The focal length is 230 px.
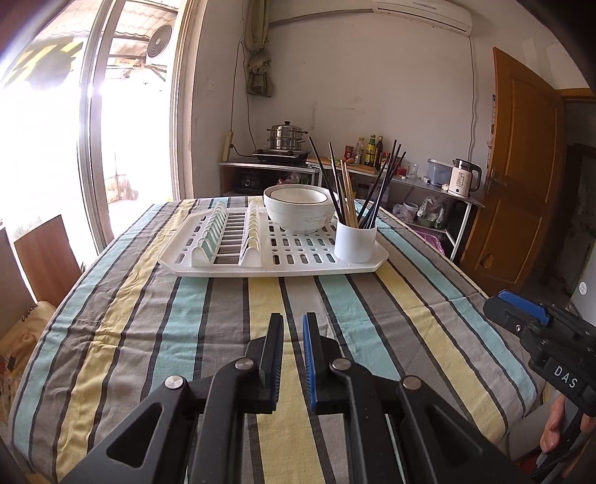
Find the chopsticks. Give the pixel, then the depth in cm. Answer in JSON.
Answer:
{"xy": [349, 197], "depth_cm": 39.0}

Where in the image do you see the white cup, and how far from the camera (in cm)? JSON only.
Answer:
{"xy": [354, 242], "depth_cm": 35.4}

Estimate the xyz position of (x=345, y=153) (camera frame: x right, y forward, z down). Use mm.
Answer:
(395, 1619, -839)

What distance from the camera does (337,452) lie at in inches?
5.28

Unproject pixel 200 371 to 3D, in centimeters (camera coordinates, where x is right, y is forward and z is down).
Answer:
(-9.3, 19.3, 10.9)

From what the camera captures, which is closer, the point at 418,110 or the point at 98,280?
the point at 98,280

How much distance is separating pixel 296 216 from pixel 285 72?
1.827 metres

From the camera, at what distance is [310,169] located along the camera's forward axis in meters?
1.351

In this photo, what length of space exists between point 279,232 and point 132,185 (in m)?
2.394

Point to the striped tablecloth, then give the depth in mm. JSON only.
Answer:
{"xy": [209, 317], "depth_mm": 257}

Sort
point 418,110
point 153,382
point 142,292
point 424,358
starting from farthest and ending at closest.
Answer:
point 418,110 > point 142,292 > point 424,358 > point 153,382

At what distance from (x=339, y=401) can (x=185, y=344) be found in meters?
0.209

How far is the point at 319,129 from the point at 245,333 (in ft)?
5.977

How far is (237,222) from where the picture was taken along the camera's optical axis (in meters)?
0.496

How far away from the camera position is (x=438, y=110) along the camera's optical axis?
1.216 m

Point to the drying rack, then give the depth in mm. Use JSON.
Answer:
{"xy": [298, 260], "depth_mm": 370}

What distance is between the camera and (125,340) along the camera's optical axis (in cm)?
20.2

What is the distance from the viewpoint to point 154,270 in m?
0.325

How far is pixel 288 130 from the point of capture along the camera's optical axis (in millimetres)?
1435

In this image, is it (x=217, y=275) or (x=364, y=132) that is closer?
(x=217, y=275)

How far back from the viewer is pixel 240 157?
1.671 metres
